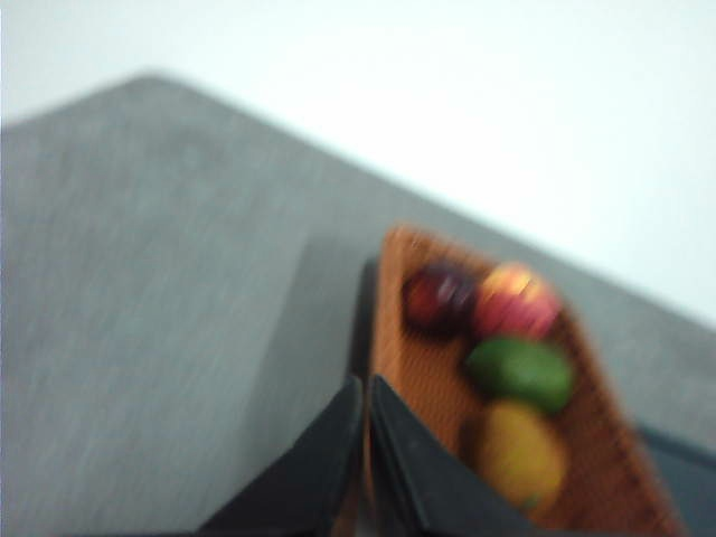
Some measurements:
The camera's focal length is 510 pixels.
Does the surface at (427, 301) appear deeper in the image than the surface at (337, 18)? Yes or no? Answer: No
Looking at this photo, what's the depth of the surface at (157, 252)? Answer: 38.5 cm
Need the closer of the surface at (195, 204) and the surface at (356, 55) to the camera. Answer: The surface at (195, 204)
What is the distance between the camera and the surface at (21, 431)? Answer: 23.7 cm
